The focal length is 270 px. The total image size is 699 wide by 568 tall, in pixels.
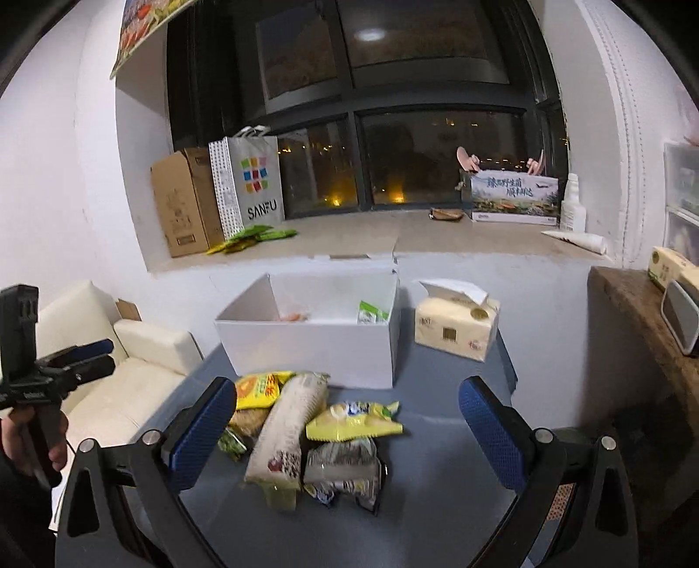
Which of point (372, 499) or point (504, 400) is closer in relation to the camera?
point (372, 499)

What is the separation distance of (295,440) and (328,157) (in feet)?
3.432

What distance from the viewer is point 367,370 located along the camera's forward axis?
0.370m

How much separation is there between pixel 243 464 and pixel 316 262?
1.439ft

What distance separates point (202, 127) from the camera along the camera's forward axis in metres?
0.967

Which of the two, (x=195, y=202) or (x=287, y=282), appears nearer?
(x=287, y=282)

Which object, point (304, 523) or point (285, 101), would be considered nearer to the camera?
point (304, 523)

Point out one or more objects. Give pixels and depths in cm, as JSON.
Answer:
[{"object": "small yellow bag", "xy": [354, 420], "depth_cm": 26.5}]

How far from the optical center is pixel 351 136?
906 millimetres

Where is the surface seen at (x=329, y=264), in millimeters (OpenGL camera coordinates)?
(-34, 82, -591)

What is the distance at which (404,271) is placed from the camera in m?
0.547

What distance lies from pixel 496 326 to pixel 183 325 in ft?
3.267

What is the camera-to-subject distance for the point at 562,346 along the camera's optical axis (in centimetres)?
50.0

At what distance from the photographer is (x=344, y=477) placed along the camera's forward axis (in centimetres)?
21.9

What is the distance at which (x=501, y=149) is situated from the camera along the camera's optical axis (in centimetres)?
76.8

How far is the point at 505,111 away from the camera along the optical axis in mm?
680

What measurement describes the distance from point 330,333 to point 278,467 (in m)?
0.183

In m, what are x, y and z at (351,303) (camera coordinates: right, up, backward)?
(0.014, -0.003, -0.551)
